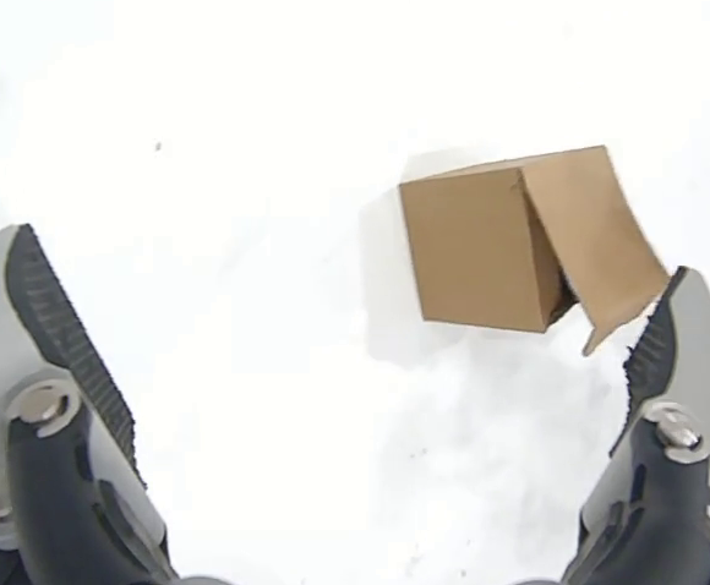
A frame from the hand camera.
how far away is the carton at [480, 252] from the camera in this shot
In inches, please. Round it. Answer: 12 inches
am i right that the spot at [591, 138] is further from camera than the spot at [99, 250]
(yes/no) Answer: yes
Is the spot at [325, 180] nearer the camera than the spot at [518, 85], or is it the reverse? Answer: the spot at [325, 180]
When you look at this picture and think about how far things are from the camera, which would you say is nearer, the spot at [313, 158] or the spot at [540, 450]? Answer: the spot at [313, 158]
